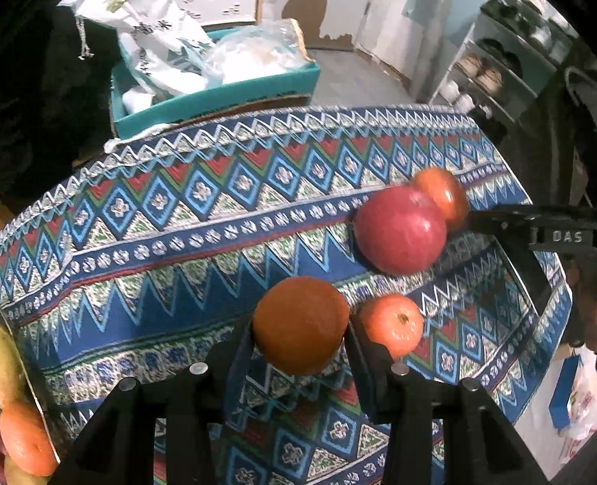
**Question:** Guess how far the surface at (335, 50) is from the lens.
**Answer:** ~132 cm

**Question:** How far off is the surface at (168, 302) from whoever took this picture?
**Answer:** ~15 cm

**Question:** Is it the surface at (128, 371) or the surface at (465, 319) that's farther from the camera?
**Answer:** The surface at (465, 319)

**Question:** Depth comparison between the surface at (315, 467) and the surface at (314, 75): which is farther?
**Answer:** The surface at (314, 75)

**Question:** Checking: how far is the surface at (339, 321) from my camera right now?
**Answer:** ~10 cm

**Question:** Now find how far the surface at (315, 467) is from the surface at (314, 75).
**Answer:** ~51 cm

